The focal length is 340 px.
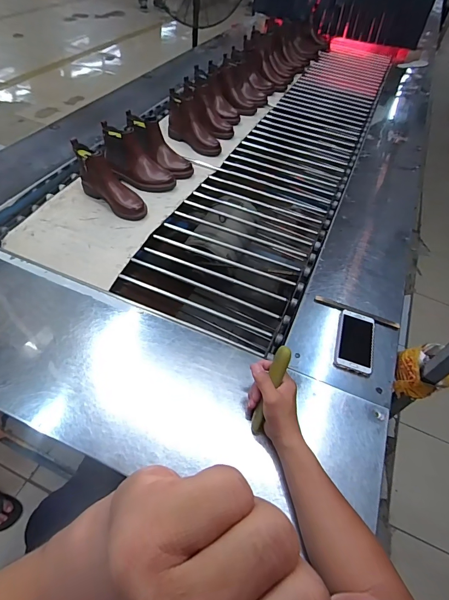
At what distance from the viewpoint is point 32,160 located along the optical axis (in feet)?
3.546

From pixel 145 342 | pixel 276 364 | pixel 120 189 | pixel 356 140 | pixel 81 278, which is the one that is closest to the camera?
pixel 276 364

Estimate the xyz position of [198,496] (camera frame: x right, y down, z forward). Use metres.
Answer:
(-0.009, 0.065, 0.115)

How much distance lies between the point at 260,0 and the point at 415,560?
2978 millimetres

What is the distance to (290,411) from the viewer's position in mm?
563

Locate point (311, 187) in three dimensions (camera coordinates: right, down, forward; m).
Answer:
(0.308, -0.396, 1.214)

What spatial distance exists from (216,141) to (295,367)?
88.8 centimetres

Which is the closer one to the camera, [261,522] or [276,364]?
[261,522]

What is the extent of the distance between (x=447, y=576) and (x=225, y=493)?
4.844ft

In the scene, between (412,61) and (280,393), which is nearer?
(280,393)

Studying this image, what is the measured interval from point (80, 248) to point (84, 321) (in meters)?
0.270

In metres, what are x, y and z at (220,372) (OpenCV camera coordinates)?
(-0.008, 0.143, 0.682)

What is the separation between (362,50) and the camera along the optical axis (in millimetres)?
2258

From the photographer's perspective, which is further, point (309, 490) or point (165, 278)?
point (165, 278)

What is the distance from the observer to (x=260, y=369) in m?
0.590

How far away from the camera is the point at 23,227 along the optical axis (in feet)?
3.116

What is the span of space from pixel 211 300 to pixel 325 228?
434 mm

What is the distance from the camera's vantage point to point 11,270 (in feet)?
2.642

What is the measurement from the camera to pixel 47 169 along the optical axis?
1088 millimetres

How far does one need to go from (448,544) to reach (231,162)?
5.876 feet

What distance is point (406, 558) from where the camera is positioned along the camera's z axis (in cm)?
115.5

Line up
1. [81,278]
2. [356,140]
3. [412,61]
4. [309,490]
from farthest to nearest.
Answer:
[412,61] → [356,140] → [81,278] → [309,490]

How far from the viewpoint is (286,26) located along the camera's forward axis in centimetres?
202.1
